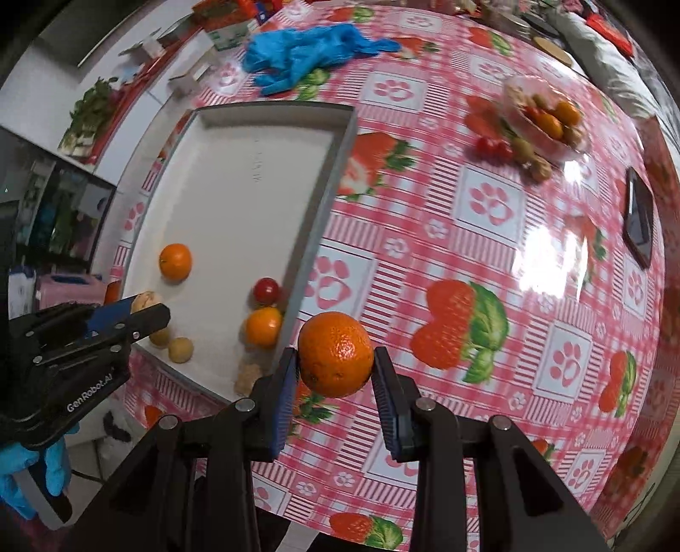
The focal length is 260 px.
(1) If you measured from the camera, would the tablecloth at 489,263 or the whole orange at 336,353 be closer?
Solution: whole orange
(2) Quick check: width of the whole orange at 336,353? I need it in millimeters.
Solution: 30
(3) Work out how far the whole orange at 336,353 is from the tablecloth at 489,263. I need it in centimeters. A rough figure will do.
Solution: 18
